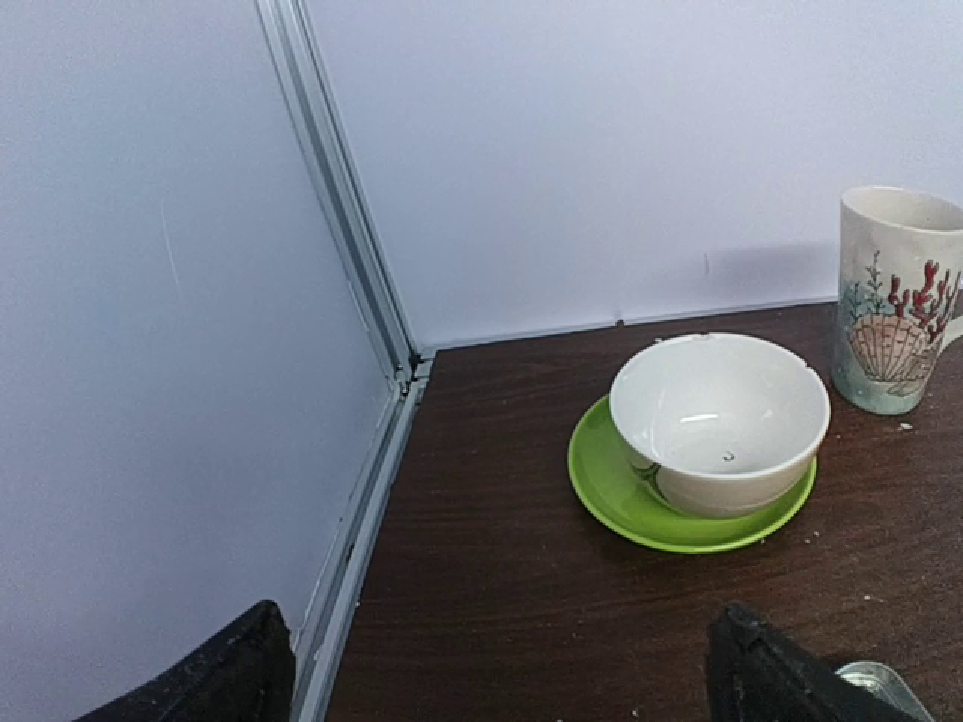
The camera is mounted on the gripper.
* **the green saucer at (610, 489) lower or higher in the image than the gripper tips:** higher
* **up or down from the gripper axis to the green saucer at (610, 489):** down
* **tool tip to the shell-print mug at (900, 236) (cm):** 28.5
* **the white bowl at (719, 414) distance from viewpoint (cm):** 29.0
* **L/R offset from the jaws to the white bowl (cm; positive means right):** 13.6
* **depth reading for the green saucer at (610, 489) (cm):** 28.4
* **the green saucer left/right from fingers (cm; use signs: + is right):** 6.5
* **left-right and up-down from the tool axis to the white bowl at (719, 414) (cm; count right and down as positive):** [13.6, 5.4]
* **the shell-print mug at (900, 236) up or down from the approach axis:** up
